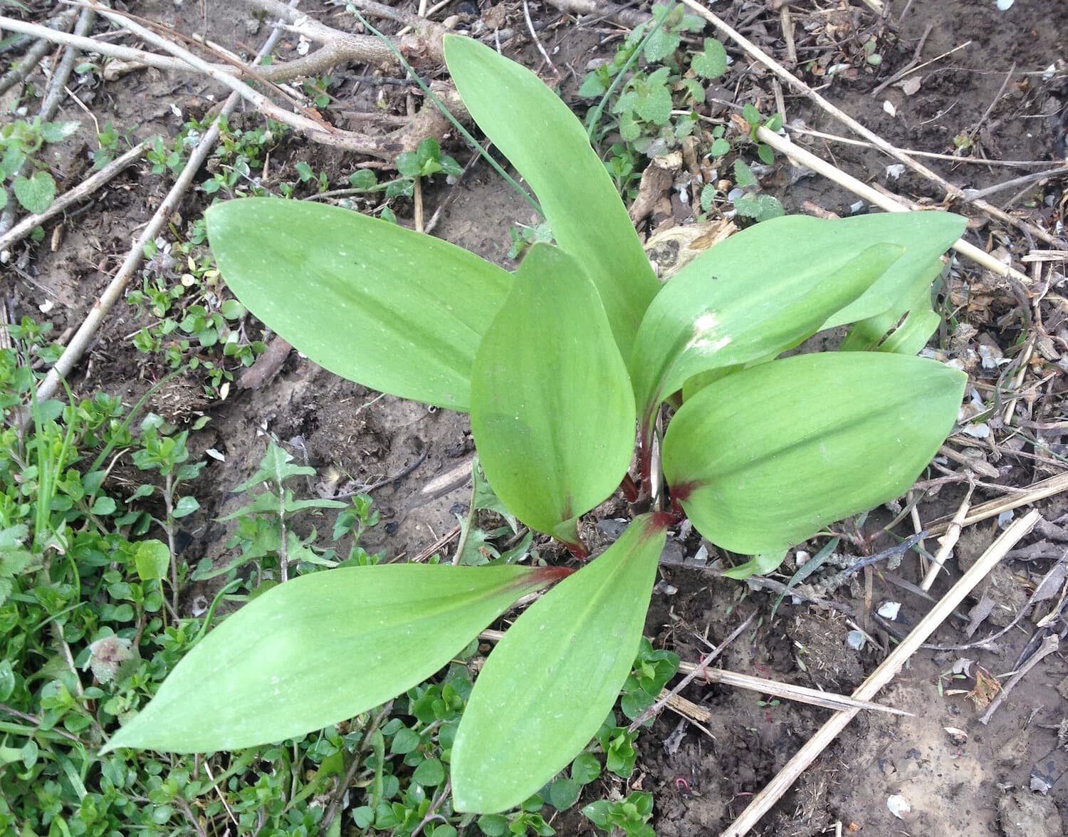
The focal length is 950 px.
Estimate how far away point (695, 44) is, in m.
0.489
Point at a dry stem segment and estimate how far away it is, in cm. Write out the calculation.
Location: (760, 687)
Endpoints: (478, 635), (908, 712)
Size in pixels = √((908 − 478)² + (712 − 635)²) = 437 px
True size ≈ 16.7 cm
Distance = focal length × true size / size in pixels = 950 × 16.7 / 437 = 36.3 cm
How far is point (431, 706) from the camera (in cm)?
35.9
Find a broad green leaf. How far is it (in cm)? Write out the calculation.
Location: (322, 651)
Endpoints: (105, 747), (559, 571)
Size in pixels = √((559 − 105)² + (747 − 571)²) = 487 px
True size ≈ 15.0 cm
Distance = focal length × true size / size in pixels = 950 × 15.0 / 487 = 29.3 cm
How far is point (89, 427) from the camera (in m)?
0.441
